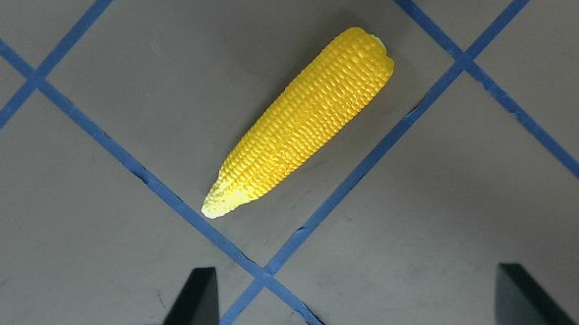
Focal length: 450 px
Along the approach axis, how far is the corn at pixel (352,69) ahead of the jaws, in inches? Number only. 6.5
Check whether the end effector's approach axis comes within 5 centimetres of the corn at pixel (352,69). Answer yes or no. No
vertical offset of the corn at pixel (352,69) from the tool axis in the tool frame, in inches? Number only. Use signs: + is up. 2.8
